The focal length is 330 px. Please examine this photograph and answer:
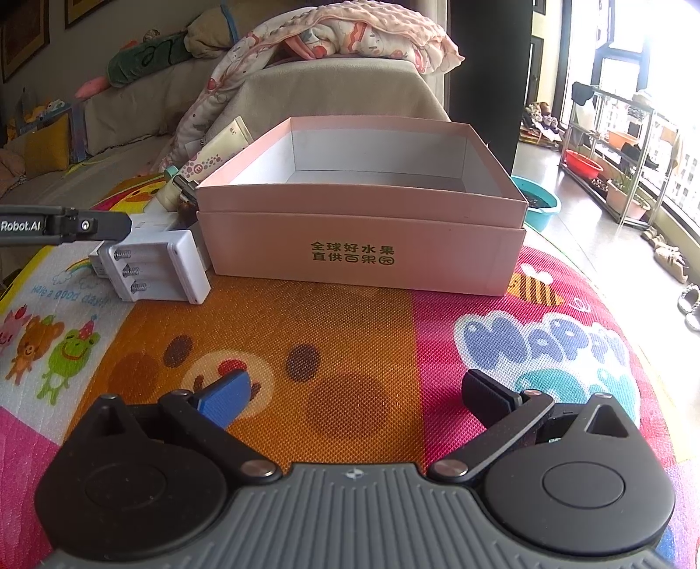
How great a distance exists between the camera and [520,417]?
0.073 meters

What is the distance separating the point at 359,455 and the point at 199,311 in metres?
0.133

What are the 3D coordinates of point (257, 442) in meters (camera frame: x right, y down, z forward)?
(-0.043, 0.066, 0.132)

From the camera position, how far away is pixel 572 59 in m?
2.085

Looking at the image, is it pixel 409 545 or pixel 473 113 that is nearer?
pixel 409 545

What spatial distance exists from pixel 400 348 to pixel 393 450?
0.058m

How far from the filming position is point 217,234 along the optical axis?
0.195 meters

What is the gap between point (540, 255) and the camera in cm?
24.0

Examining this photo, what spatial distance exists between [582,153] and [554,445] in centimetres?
296.2

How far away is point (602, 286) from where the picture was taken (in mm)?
1073

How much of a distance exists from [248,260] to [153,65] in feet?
3.894

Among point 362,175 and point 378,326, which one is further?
point 362,175

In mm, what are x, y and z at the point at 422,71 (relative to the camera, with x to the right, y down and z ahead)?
(121, -397, 473)

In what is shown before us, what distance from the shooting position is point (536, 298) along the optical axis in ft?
0.646

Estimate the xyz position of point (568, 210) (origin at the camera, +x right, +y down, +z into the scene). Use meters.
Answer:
(1.236, -0.486, 1.538)

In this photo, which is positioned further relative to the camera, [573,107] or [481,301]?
[573,107]

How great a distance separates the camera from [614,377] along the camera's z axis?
5.90 inches

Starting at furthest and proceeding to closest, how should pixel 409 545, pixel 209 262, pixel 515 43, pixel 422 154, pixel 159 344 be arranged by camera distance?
pixel 515 43, pixel 422 154, pixel 209 262, pixel 159 344, pixel 409 545

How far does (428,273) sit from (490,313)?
0.046 meters

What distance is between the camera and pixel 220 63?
0.431m

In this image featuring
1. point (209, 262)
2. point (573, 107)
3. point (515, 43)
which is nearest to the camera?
point (209, 262)

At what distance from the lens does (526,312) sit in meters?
0.187

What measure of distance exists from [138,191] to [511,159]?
103.7 centimetres
